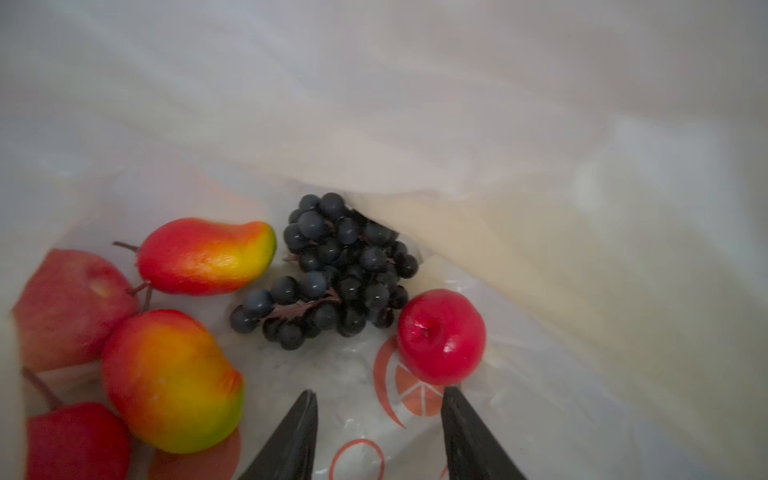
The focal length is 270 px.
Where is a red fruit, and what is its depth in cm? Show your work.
Position in the image: (441, 327)
Edge pixels: (397, 337), (485, 337)
Size in the image = 485 - 397 = 88 px
True size ≈ 5.9 cm
Depth = focal length · true size / size in the image = 270 · 5.9 / 88 = 18.1 cm
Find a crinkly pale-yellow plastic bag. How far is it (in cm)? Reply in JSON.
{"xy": [214, 97], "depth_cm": 31.2}
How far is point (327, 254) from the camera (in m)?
0.194
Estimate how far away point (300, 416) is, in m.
0.079
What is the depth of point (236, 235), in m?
0.185
